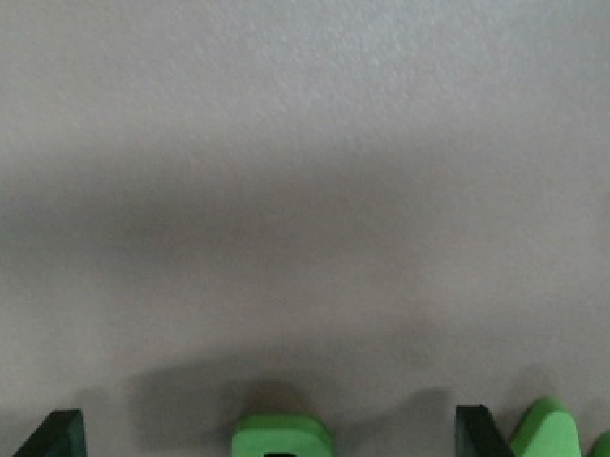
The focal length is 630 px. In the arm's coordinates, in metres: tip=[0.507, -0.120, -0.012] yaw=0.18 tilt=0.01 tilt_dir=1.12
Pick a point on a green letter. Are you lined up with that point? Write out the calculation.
Green letter: at (279, 451)
Spot straight below the gripper: (271, 418)
Error right in the picture ≈ 0.002 m
Error up in the picture ≈ -0.003 m
Picture right, in the arm's axes = (cos(yaw), sin(yaw)) = (cos(0.18), sin(0.18)) = (0.984, 0.179)
Picture up, in the arm's axes = (-sin(yaw), cos(yaw)) = (-0.179, 0.984)
Move = error right × picture right + error up × picture up = 0.002 × (0.984, 0.179) + (-0.003) × (-0.179, 0.984) = (0.003, -0.003) m
Goal = tip + move = (0.507, -0.120) + (0.003, -0.003) = (0.510, -0.123) m
Distance to move = √(0.003² + (-0.003)²) = 0.004 m
Lined up (within 0.02 m)? 0.004 < 0.02, so yes
